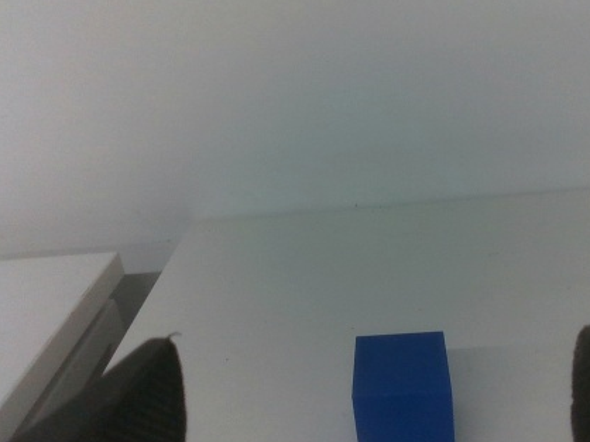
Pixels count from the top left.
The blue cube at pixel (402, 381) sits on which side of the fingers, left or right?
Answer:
right
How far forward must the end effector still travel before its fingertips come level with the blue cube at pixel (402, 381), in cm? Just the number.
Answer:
16.4
